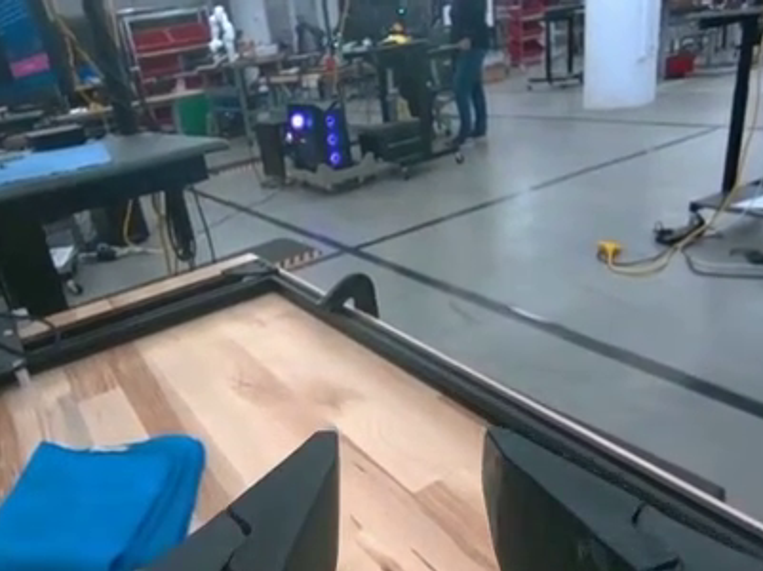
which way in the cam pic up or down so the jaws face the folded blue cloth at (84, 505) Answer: Needs to go down.
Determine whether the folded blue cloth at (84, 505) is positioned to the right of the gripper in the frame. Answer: No
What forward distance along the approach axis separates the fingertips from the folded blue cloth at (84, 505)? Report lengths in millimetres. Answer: 282 millimeters from the fingertips.
